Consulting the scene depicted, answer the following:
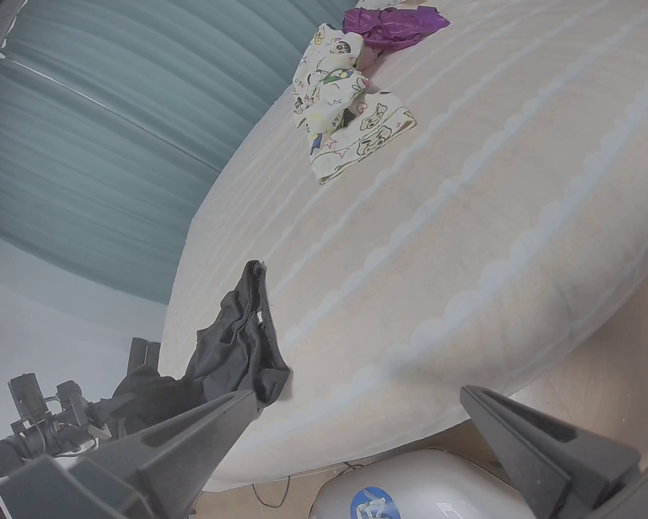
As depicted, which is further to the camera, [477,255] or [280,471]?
[280,471]

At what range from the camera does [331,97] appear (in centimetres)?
30.3

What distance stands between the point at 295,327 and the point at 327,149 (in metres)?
0.238

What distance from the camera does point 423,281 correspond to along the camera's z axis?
0.146 meters

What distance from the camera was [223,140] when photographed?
4.779 ft

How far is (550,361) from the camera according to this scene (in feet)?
0.331

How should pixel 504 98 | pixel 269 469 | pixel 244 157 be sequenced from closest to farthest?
1. pixel 504 98
2. pixel 269 469
3. pixel 244 157

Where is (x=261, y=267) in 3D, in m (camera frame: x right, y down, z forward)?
(-0.091, 0.011, 0.325)

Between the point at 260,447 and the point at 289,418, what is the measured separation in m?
0.076

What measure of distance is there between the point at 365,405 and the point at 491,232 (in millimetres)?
153

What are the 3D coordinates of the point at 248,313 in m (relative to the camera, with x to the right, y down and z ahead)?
(-0.098, 0.068, 0.279)

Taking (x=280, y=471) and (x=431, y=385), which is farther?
(x=280, y=471)

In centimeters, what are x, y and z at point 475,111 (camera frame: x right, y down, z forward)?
(14.0, -14.8, 16.7)

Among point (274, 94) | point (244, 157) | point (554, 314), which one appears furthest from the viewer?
point (274, 94)

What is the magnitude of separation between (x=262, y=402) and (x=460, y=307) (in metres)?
0.189

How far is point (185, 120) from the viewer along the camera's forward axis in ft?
4.209

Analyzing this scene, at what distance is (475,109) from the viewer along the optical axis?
16.8 cm

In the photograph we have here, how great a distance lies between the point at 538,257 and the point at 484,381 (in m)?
0.089

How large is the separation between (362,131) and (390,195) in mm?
148

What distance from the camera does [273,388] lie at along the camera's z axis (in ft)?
0.612

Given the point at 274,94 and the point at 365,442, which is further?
the point at 274,94

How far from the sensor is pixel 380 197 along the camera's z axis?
21.3 cm

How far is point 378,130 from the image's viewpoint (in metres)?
0.259
